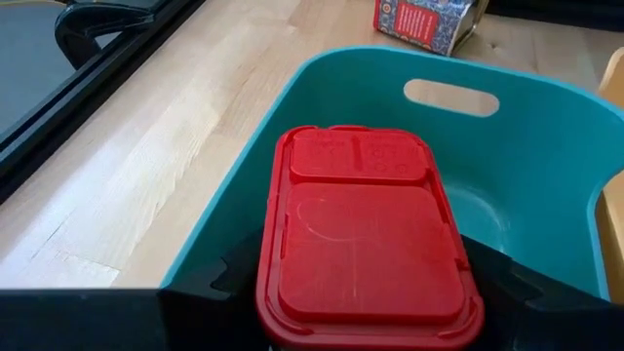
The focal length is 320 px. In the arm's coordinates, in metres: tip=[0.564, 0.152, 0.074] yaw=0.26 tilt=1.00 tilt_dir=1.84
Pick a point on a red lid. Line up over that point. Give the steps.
Red lid: at (367, 284)
Spot straight below the gripper: (344, 233)
Gap right in the image ~ 0.001 m
Gap up in the image ~ -0.029 m
Image right, in the arm's axes = (cos(yaw), sin(yaw)) = (cos(0.26), sin(0.26)) = (0.966, 0.257)
Image up, in the arm's axes = (-sin(yaw), cos(yaw)) = (-0.257, 0.966)
Move = gap right * image right + gap up * image up = 0.001 * (0.966, 0.257) + (-0.029) * (-0.257, 0.966) = (0.008, -0.028) m
Target = tip + move = (0.564, 0.152) + (0.008, -0.028) = (0.572, 0.124) m
Distance to move = sqrt(0.008**2 + (-0.028)**2) = 0.029 m
Lined up before moving (within 0.02 m)? 0.029 >= 0.02, so no
